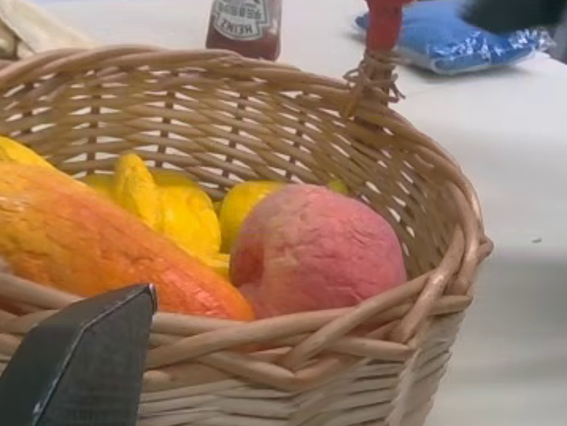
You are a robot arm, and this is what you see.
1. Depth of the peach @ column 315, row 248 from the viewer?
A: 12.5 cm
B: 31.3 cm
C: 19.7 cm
C
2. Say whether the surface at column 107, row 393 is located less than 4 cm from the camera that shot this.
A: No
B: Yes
A
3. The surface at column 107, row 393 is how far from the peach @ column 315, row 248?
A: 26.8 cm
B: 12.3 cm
B
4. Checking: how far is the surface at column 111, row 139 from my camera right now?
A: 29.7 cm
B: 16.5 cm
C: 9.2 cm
A
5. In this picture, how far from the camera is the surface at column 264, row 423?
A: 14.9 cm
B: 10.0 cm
A
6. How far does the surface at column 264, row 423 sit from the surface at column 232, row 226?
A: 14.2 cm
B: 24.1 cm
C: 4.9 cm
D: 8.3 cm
A
